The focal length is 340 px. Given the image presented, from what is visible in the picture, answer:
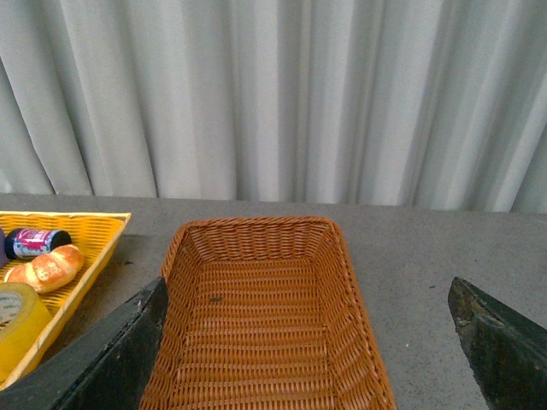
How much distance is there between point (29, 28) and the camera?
56.5cm

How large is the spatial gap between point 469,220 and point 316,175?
316 millimetres

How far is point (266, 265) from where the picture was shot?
20.80 inches

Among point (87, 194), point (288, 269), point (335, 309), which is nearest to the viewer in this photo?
point (335, 309)

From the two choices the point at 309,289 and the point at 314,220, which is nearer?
the point at 309,289

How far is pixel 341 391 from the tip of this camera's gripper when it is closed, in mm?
304

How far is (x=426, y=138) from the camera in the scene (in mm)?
675

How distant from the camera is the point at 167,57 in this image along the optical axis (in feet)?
1.942

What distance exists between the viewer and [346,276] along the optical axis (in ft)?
1.398

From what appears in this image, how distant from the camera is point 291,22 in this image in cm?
56.8

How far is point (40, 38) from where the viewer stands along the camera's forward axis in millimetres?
583

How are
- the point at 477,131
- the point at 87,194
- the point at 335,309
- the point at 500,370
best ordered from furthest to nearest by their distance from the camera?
the point at 87,194 → the point at 477,131 → the point at 335,309 → the point at 500,370

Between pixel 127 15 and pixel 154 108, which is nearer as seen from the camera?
pixel 127 15

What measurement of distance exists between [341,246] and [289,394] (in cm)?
20.3

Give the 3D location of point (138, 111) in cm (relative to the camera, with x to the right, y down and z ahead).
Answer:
(-26.2, -18.8, 65.2)

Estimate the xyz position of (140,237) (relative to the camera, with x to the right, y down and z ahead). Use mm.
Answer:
(-242, 52, 614)

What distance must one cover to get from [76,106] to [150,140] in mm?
150

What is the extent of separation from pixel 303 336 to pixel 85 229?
0.401m

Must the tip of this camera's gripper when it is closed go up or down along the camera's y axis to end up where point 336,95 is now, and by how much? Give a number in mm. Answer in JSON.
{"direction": "up", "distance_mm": 230}

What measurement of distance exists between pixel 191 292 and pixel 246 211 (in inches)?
10.40

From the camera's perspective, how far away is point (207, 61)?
0.585 metres

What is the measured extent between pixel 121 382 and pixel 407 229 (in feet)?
2.094

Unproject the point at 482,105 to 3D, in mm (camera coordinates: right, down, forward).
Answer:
(367, -183, 595)

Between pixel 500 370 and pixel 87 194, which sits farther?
pixel 87 194

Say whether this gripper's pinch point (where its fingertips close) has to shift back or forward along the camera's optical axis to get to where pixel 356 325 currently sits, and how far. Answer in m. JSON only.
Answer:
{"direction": "forward", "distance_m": 0.267}

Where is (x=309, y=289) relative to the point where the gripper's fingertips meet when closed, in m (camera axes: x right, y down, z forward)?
(0.042, 0.092, 0.379)

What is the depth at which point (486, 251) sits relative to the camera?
0.579m
